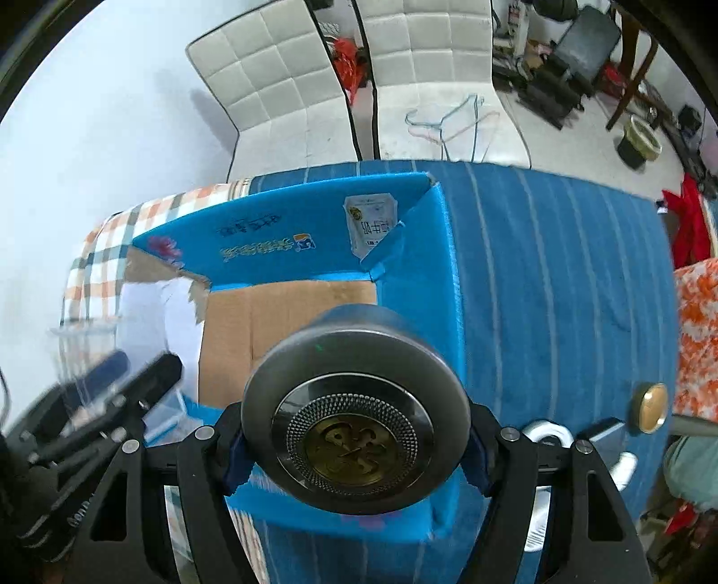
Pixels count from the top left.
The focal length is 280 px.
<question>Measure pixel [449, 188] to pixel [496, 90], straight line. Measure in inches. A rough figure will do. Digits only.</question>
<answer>58</answer>
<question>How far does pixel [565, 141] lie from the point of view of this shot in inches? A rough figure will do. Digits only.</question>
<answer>37</answer>
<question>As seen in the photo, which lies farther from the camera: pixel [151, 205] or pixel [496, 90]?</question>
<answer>pixel [496, 90]</answer>
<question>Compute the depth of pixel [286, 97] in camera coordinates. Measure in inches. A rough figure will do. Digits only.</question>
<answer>27</answer>
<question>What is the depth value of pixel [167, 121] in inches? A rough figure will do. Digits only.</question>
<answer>23</answer>
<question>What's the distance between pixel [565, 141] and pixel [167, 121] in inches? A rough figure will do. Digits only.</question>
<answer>69</answer>
